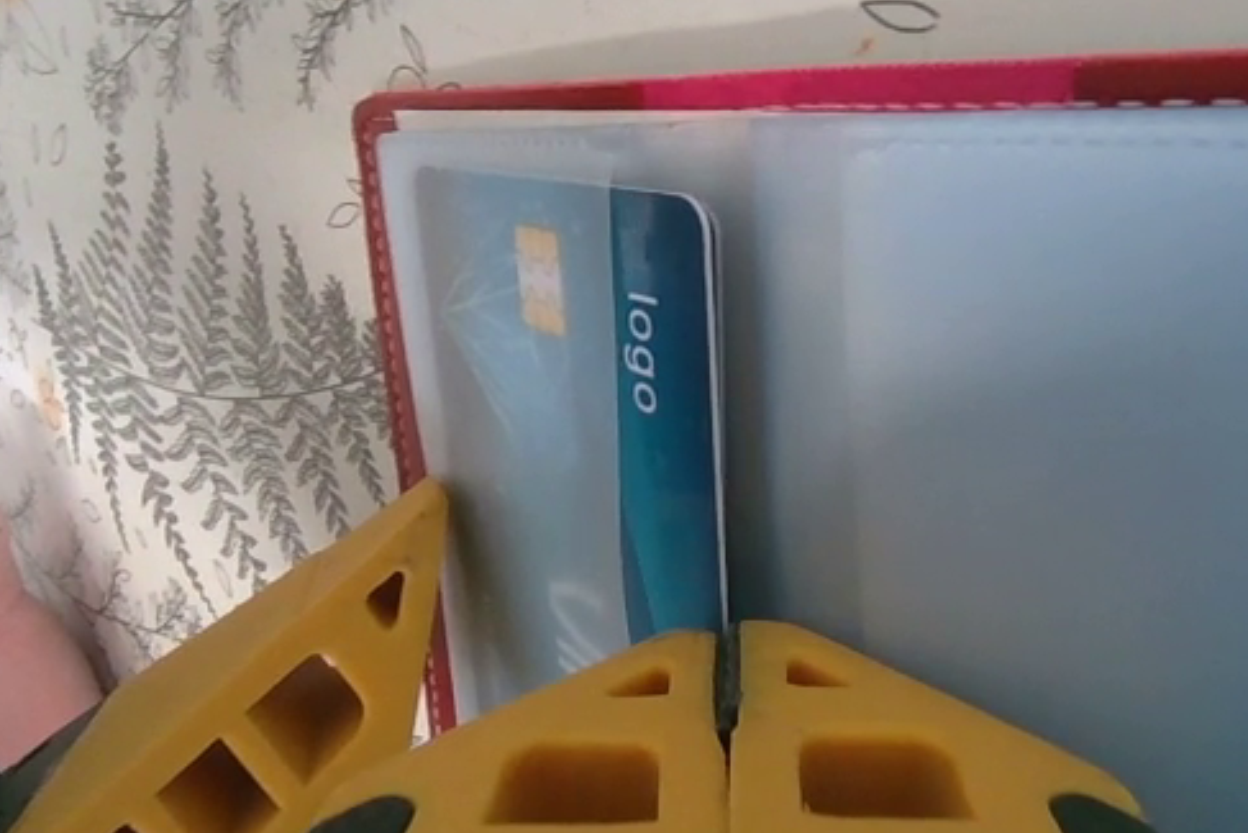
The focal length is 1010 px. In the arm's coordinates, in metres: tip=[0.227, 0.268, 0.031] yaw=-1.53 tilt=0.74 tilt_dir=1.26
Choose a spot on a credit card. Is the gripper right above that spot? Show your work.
Credit card: pixel (665, 406)
Spot straight below the gripper: (811, 624)
Offset right in the image ≈ -0.014 m
Offset up in the image ≈ 0.022 m
Image right, in the arm's axes = (cos(yaw), sin(yaw)) = (cos(-1.53), sin(-1.53)) = (0.041, -0.999)
Image up, in the arm's axes = (-sin(yaw), cos(yaw)) = (0.999, 0.041)
Move = offset right · image right + offset up · image up = -0.014 · (0.041, -0.999) + 0.022 · (0.999, 0.041) = (0.021, 0.015) m
New position = tip + move = (0.227, 0.268) + (0.021, 0.015) = (0.248, 0.283) m
Distance to move = √(0.021² + 0.015²) = 0.026 m
Lined up (within 0.02 m)? 0.026 ≥ 0.02, so no
